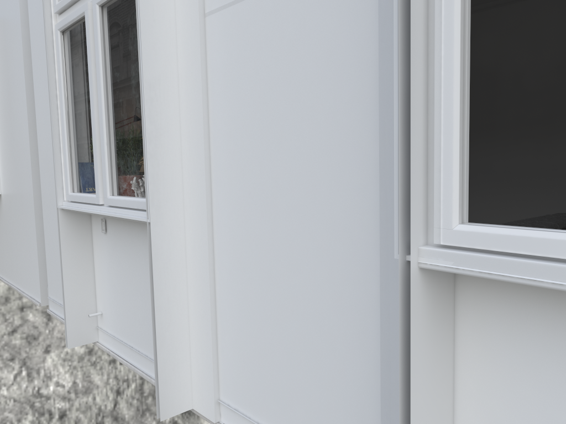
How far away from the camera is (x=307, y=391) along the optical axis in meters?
1.53

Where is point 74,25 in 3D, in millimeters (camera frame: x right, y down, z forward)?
(-1025, -911, 2415)

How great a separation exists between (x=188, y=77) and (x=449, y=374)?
1353 millimetres

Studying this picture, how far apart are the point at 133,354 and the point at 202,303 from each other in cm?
83

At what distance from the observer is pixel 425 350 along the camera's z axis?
3.45 ft

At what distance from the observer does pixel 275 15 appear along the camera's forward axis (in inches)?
58.9

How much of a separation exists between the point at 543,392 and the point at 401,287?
13.7 inches

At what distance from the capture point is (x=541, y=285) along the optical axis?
2.74 ft

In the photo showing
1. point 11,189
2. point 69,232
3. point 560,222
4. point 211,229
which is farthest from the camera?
point 11,189

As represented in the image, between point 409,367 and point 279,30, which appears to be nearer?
point 409,367

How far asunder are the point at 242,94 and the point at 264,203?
14.9 inches

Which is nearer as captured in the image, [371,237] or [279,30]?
[371,237]

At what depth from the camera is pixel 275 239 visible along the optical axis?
1581 millimetres

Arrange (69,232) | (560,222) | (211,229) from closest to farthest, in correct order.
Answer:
(211,229), (69,232), (560,222)

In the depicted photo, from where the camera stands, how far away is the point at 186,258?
1.96 meters

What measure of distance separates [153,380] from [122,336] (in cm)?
39

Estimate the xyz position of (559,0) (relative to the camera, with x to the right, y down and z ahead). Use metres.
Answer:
(2.90, -2.21, 5.15)

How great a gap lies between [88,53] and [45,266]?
2.03m

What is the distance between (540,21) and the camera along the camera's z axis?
5308 mm

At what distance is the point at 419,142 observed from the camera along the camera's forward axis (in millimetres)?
994

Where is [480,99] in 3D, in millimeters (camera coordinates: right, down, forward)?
(2363, -1335, 5877)

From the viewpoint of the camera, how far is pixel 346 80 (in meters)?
1.31

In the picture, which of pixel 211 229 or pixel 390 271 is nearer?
pixel 390 271
